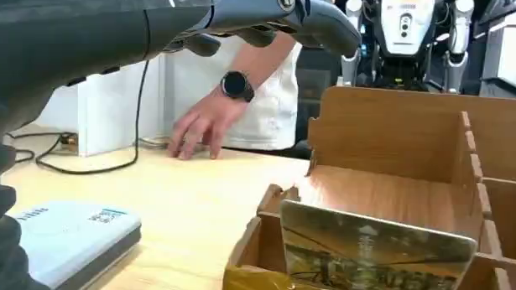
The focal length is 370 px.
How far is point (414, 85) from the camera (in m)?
1.962
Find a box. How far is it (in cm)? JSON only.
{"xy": [423, 161], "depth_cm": 25.5}
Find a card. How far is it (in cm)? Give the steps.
Pixel: (391, 261)
Endpoints: (283, 241), (460, 278)
Size in the image = √((460 − 283)² + (278 − 241)²) = 181 px
Actual size ≈ 5.3 cm
Distance from the camera = focal length × actual size / size in the image = 370 × 5.3 / 181 = 10.8 cm
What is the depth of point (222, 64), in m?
0.723
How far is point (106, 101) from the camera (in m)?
0.577
